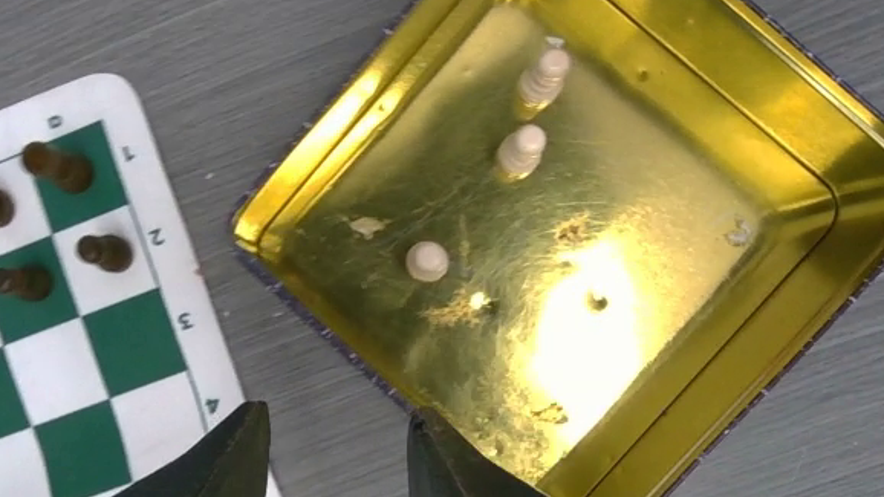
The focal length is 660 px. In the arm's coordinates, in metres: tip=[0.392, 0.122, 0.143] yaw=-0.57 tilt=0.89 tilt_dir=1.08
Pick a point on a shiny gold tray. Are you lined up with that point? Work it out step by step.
Shiny gold tray: at (725, 194)
Spot straight below the gripper: (366, 388)
Offset right in the picture ≈ 0.140 m
Offset up in the picture ≈ 0.077 m
Picture right, in the arm's axes = (cos(yaw), sin(yaw)) = (cos(-0.57), sin(-0.57)) = (0.842, -0.540)
Picture up, in the arm's axes = (-sin(yaw), cos(yaw)) = (0.540, 0.842)
Move = offset right × picture right + offset up × picture up = 0.140 × (0.842, -0.540) + 0.077 × (0.540, 0.842) = (0.159, -0.011) m
New position = tip + move = (0.392, 0.122) + (0.159, -0.011) = (0.551, 0.111) m
Distance to move = √(0.159² + (-0.011)²) = 0.159 m
Lined up (within 0.02 m)? 0.159 ≥ 0.02, so no
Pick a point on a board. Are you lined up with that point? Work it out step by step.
Board: at (32, 407)
Spot straight below the gripper: (366, 388)
Offset right in the picture ≈ -0.143 m
Offset up in the picture ≈ -0.009 m
Picture right, in the arm's axes = (cos(yaw), sin(yaw)) = (cos(-0.57), sin(-0.57)) = (0.842, -0.540)
Picture up, in the arm's axes = (-sin(yaw), cos(yaw)) = (0.540, 0.842)
Move = offset right × picture right + offset up × picture up = -0.143 × (0.842, -0.540) + (-0.009) × (0.540, 0.842) = (-0.125, 0.070) m
New position = tip + move = (0.392, 0.122) + (-0.125, 0.070) = (0.267, 0.192) m
Distance to move = √((-0.125)² + 0.070²) = 0.143 m
Lined up (within 0.02 m)? 0.143 ≥ 0.02, so no
